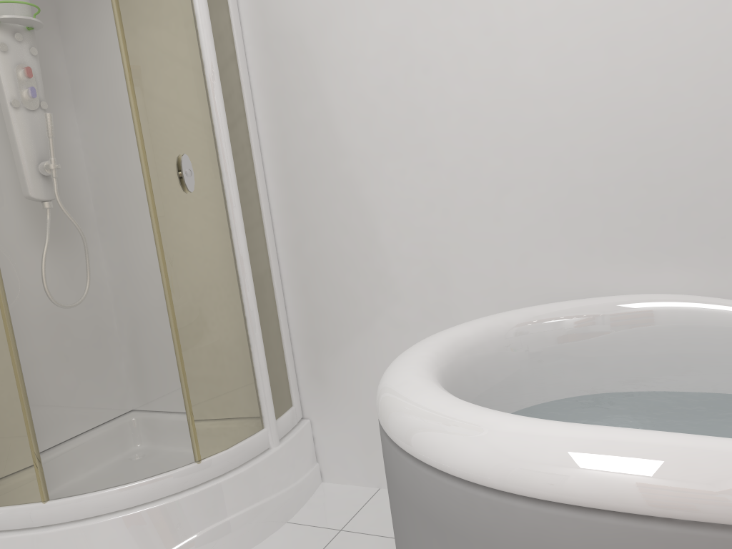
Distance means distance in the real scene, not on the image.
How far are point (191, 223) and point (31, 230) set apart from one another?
88cm

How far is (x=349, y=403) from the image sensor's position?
2158 mm

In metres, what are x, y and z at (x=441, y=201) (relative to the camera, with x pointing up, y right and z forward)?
(0.22, 0.22, 1.88)

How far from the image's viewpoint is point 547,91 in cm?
169

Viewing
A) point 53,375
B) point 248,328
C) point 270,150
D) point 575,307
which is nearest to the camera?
point 575,307

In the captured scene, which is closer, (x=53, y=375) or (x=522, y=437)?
(x=522, y=437)

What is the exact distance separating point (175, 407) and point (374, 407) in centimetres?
90

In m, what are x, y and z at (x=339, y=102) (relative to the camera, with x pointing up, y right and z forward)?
(0.54, -0.08, 1.98)

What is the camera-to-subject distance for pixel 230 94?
199cm

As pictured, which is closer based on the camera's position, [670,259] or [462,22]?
[670,259]

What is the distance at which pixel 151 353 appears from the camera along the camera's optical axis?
2542 mm

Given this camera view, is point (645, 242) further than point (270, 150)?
No

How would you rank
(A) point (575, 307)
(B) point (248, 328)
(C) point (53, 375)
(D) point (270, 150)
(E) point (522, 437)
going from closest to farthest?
(E) point (522, 437)
(A) point (575, 307)
(B) point (248, 328)
(D) point (270, 150)
(C) point (53, 375)

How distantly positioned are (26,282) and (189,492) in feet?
3.45

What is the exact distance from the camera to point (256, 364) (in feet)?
6.52

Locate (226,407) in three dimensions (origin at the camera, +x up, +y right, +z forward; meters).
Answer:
(-0.39, -0.41, 1.88)

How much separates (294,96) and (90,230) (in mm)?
1071

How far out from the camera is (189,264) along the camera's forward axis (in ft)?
5.90

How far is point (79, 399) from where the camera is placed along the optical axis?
244cm

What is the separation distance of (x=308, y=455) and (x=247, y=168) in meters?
1.00

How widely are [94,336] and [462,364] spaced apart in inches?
67.3

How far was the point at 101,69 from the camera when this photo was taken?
240 centimetres

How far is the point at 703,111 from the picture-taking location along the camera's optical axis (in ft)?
5.03
